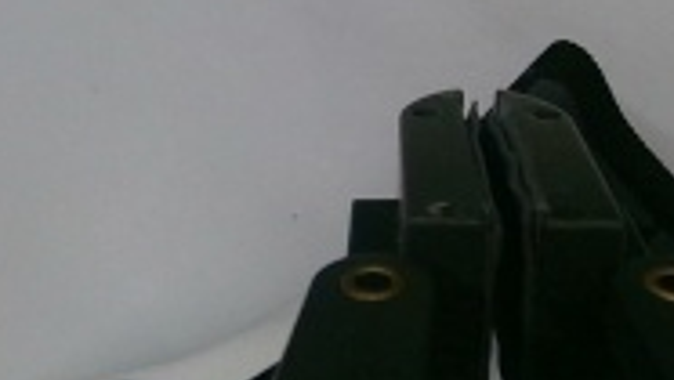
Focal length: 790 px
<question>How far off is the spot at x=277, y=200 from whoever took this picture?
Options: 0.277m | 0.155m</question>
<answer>0.155m</answer>
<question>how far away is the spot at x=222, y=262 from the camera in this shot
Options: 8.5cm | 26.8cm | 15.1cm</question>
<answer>15.1cm</answer>
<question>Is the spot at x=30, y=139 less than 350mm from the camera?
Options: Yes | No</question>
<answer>Yes</answer>
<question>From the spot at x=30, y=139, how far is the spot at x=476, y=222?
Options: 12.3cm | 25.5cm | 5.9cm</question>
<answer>12.3cm</answer>
